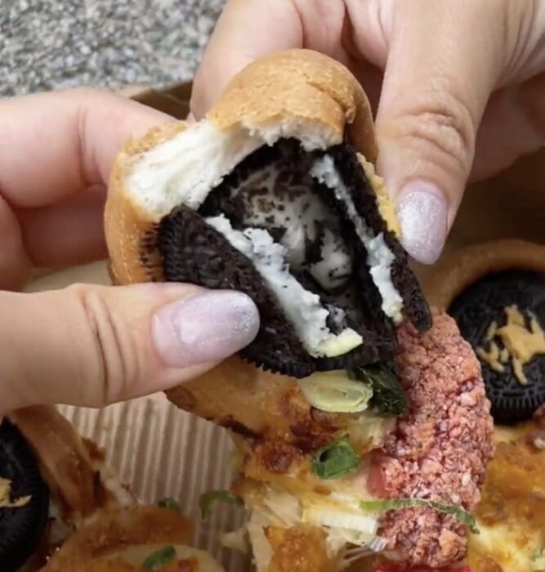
Measured from the camera, the chopped green onion at pixel 422,503 is 32.1 cm away.
Taking its longest dimension, the chopped green onion at pixel 422,503 measures about 2.4 cm.
The true width of the oreo cookie at pixel 299,257 is 4.2 cm.
In camera coordinates, the oreo cookie at pixel 299,257 has a depth of 29.4 cm.
